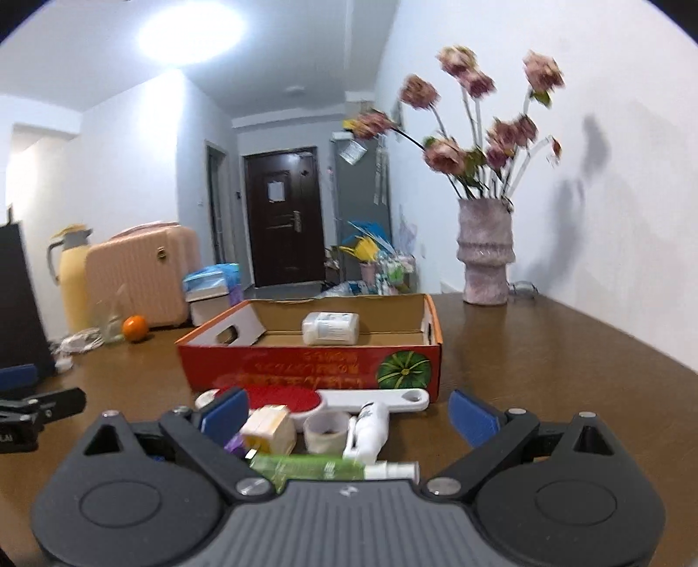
(1) How far does the green tube at (314, 467) sit from the yellowish block at (268, 428)?
Solution: About 0.058 m.
(2) Q: distance between the table at (545, 349) and the spot at pixel (161, 312)?
Solution: About 0.775 m.
(3) Report the point-to-point distance between the white bottle at (369, 430) and the red cardboard box at (314, 362).
Solution: About 0.120 m.
(4) How much depth separates the yellowish block at (268, 428) from the table at (545, 349)?
Solution: About 0.180 m.
(5) What's the camera's distance to the white bottle at (369, 430)?
Solution: About 0.252 m.
(6) Going by depth from the camera, is the red cardboard box at (314, 362) the nearer one relative to the green tube at (314, 467)? (Y/N)
Solution: N.
(7) Does the spot at pixel (193, 213) appear closer to the camera than the spot at pixel (542, 137) in this picture? (Y/N)
Solution: N.
